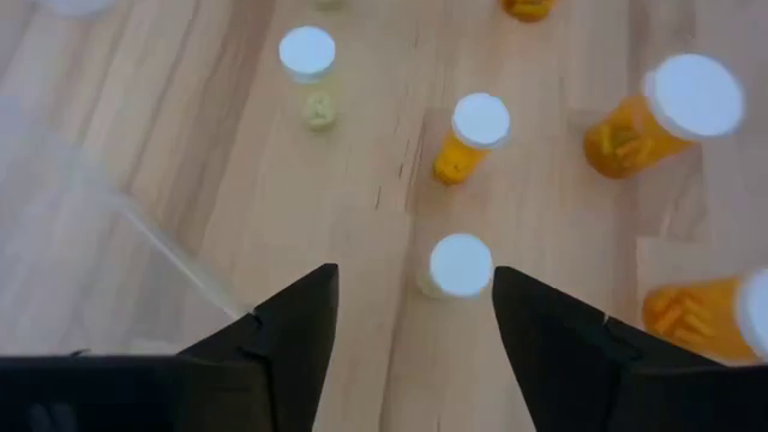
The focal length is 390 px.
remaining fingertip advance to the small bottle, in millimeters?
44 mm
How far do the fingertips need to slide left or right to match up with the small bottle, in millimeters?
right 19 mm
